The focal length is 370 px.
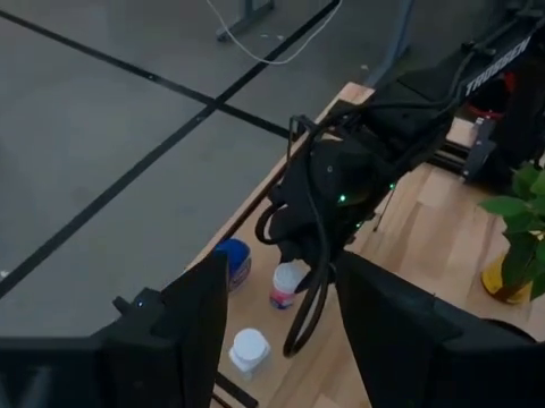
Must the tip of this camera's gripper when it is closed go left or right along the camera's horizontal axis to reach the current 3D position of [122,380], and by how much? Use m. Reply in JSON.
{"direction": "left", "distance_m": 0.020}

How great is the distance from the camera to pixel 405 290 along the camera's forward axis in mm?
80

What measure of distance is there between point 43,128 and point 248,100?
1.250m

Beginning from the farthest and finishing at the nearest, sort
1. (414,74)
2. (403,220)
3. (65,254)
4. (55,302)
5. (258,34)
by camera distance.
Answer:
(258,34), (65,254), (55,302), (403,220), (414,74)

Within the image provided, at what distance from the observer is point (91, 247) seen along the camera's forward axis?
64.02 inches

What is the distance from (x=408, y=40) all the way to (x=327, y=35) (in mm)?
588

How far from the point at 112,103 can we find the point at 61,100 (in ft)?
1.134

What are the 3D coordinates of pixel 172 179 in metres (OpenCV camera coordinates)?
(-0.526, -0.127, 1.896)

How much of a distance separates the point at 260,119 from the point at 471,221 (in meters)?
1.640

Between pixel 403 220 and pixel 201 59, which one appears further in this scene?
pixel 201 59

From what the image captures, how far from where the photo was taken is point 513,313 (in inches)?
24.12

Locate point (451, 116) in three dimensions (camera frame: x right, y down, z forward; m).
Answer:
(0.166, -0.082, 0.349)

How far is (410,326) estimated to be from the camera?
68 mm

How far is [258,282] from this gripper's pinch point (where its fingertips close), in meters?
0.486

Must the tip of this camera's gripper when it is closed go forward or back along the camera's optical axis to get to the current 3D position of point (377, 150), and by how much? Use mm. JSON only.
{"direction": "forward", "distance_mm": 245}

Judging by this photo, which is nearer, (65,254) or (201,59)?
(65,254)

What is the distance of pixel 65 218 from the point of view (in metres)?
1.723

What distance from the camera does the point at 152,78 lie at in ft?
8.081

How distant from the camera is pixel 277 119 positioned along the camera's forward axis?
87.03 inches

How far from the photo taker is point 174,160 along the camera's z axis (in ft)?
6.498

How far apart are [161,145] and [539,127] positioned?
70.16 inches

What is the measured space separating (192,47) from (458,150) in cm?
238.8

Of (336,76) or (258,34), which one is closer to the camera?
(336,76)

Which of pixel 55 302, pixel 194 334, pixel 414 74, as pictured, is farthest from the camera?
pixel 55 302

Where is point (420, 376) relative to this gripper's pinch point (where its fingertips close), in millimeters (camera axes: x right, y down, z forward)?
(22, 11, -44)

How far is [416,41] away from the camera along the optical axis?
9.056 ft

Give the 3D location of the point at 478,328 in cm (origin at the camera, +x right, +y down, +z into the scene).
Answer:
(3.5, 2.1, 6.4)
